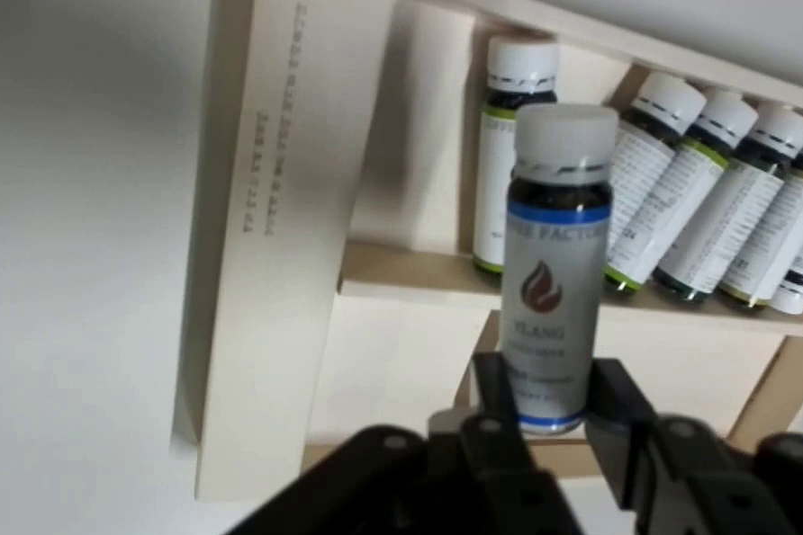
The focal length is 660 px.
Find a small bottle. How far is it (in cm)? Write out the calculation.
Position in the image: (709, 142)
Edges: (617, 289), (738, 94)
Span in pixels = √((738 - 617)² + (289 - 94)²) = 229 px
True span ≈ 7.9 cm
Distance from the camera = focal length × true span / span in pixels = 660 × 7.9 / 229 = 22.8 cm
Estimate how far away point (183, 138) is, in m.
0.200
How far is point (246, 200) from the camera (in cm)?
18.8
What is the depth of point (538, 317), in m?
0.152
